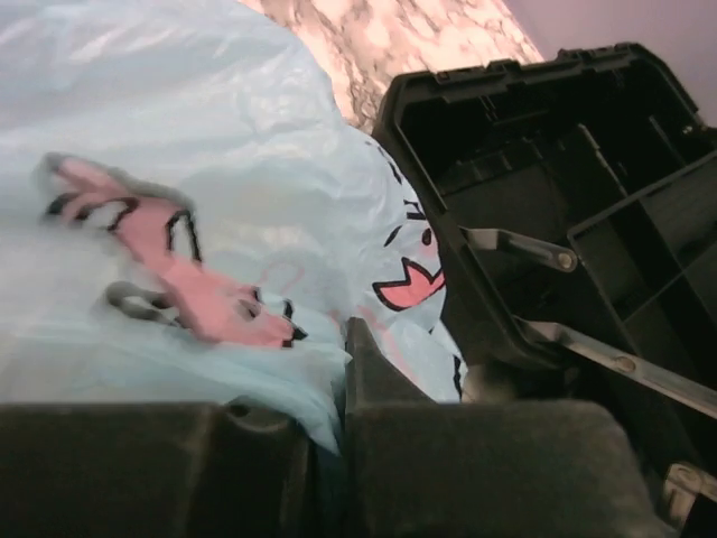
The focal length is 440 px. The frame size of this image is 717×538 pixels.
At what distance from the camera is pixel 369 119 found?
0.428 metres

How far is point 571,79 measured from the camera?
0.419m

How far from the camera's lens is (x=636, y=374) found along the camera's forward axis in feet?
0.757

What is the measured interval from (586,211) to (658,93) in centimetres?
15.4

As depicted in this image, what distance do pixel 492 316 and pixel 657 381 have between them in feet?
0.292

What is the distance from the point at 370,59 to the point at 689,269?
1.148 feet

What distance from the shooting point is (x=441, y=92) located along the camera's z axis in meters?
0.320

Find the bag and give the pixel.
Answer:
[202, 202]

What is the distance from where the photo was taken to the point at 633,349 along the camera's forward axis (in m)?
0.230

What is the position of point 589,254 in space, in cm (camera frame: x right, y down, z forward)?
(14.4, -1.0, 27.6)

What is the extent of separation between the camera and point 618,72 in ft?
1.501

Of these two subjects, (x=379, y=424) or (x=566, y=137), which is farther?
(x=566, y=137)

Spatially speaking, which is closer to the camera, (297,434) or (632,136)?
(297,434)

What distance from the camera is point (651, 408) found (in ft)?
0.769

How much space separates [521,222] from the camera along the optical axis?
0.461 m

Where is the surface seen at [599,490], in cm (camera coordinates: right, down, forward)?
(1.6, 1.5, 3.0)

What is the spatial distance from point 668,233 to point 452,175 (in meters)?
0.190
